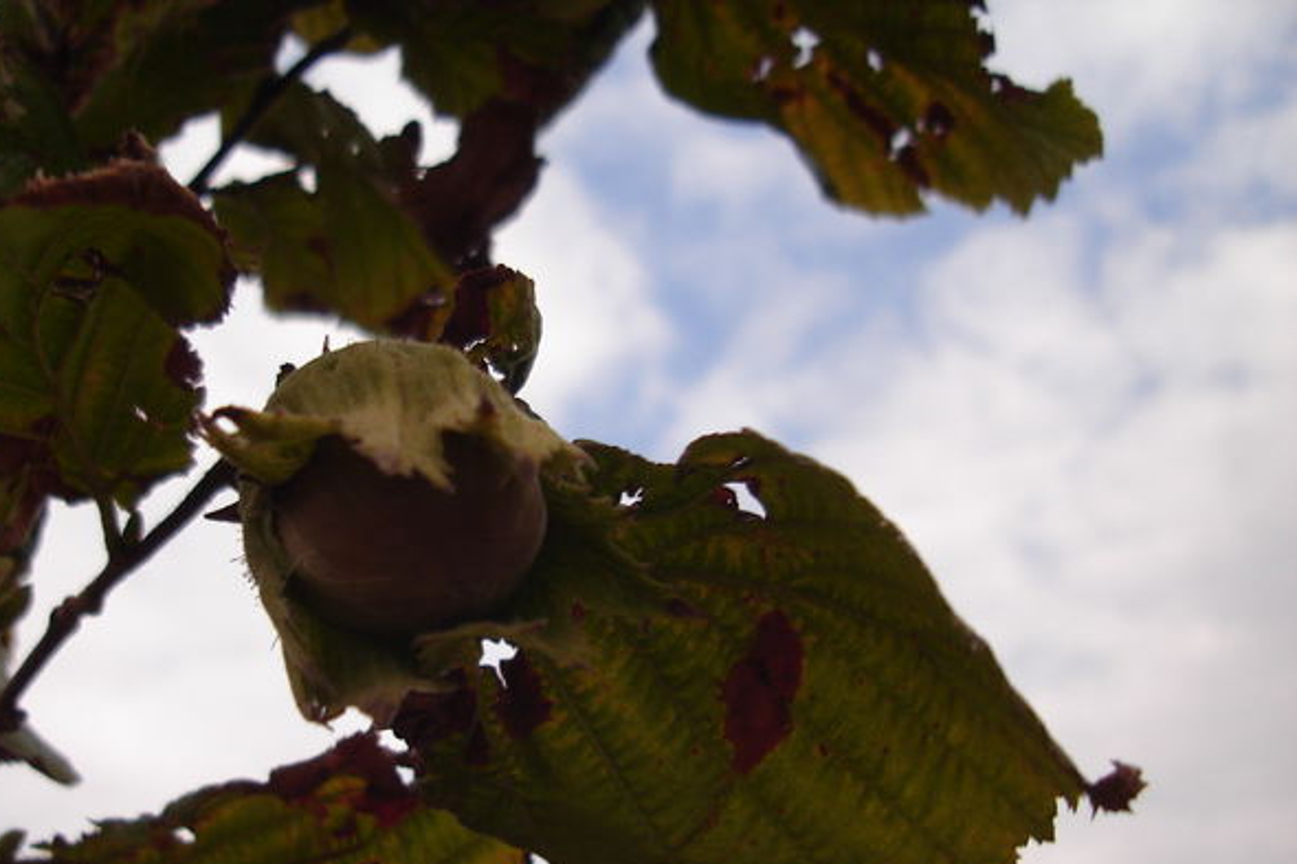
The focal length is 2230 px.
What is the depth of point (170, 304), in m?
0.175
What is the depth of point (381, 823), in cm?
20.1
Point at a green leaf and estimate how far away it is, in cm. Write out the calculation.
Pixel: (757, 724)
Edges: (414, 698), (1080, 790)
Size in pixels = √((1080 - 414)² + (790 - 698)²) = 672 px
Physical size ≈ 5.5 cm
Depth = focal length × physical size / size in pixels = 2230 × 5.5 / 672 = 18.3 cm
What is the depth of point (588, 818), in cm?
18.4
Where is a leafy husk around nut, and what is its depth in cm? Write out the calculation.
Pixel: (396, 447)
Edges: (304, 711), (440, 346)
Size in pixels = √((440 - 304)² + (711 - 346)²) = 390 px
Physical size ≈ 2.6 cm
Depth = focal length × physical size / size in pixels = 2230 × 2.6 / 390 = 14.9 cm
